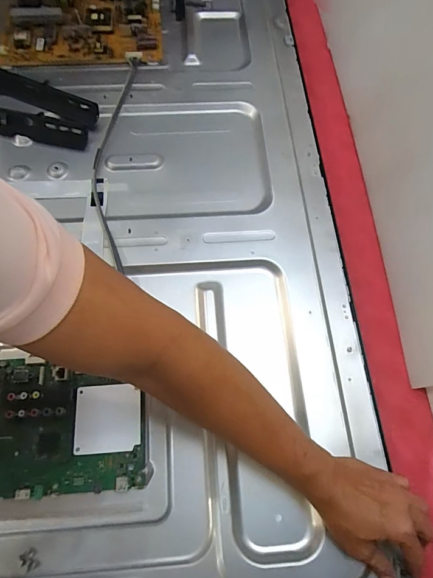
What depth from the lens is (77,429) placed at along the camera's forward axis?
0.408 m

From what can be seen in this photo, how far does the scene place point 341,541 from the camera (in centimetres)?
36.4

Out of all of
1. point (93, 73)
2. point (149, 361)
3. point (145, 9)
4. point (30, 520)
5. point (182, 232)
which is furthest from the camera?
point (145, 9)

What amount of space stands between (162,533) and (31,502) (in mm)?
147

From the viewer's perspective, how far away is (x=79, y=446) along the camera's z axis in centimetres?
40.1

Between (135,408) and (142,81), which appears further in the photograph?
(142,81)

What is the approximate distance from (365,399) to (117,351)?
13.17 inches

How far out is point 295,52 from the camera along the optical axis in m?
0.686

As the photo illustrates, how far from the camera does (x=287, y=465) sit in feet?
1.096

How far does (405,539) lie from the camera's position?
33.9 cm

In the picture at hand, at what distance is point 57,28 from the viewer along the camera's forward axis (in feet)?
2.069

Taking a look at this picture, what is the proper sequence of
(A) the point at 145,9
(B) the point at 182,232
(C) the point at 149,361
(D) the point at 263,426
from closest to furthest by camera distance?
1. (C) the point at 149,361
2. (D) the point at 263,426
3. (B) the point at 182,232
4. (A) the point at 145,9

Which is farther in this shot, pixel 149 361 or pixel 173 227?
pixel 173 227

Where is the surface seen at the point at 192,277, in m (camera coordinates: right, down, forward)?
(-0.033, -0.015, 0.502)

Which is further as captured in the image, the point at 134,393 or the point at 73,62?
the point at 73,62

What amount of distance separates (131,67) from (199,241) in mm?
350

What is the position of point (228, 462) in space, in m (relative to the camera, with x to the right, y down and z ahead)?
(0.013, 0.197, 0.409)

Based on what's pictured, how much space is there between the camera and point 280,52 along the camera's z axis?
26.56 inches

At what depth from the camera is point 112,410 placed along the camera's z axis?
41.7 cm

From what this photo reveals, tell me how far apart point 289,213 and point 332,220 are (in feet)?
0.205

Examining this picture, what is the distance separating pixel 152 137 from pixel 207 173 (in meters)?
0.109

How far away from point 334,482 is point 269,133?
492 mm

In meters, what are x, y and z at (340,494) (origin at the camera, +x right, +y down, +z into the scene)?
(0.123, 0.204, 0.358)
